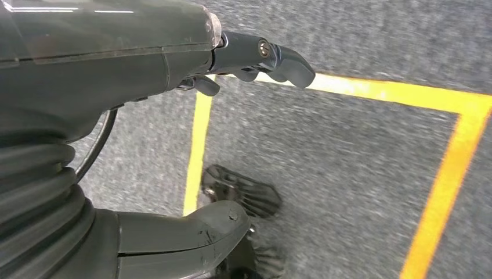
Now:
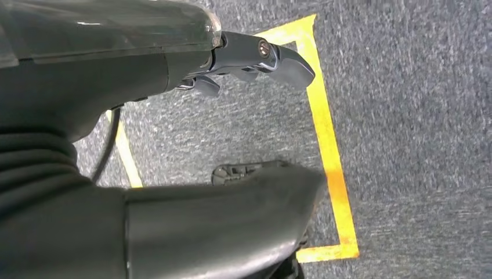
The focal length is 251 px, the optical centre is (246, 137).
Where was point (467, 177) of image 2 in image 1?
out of view
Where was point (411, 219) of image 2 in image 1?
out of view
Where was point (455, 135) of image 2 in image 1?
out of view
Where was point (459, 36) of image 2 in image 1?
out of view
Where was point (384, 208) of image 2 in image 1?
out of view
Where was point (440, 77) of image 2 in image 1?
out of view
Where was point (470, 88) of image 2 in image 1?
out of view
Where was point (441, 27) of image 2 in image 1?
out of view
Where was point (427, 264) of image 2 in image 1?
out of view
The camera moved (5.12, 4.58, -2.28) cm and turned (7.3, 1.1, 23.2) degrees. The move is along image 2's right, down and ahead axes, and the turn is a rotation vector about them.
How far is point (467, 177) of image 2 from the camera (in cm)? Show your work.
Match in image 1: out of view, so can't triangulate
Depth ≈ 24.0 cm
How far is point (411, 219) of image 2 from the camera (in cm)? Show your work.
Match in image 1: out of view, so can't triangulate
Depth ≈ 26.7 cm
